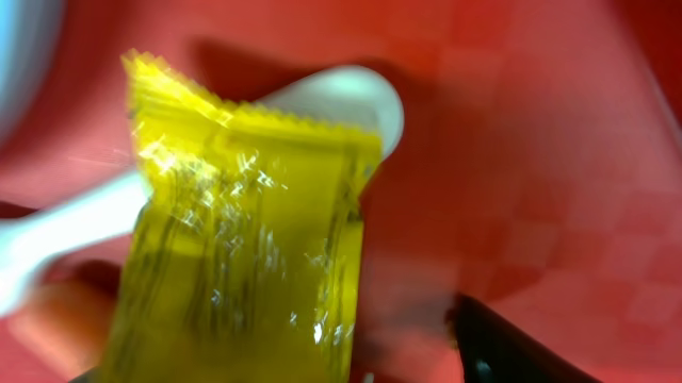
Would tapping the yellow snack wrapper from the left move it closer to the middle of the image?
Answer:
yes
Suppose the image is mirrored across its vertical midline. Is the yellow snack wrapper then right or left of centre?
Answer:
right
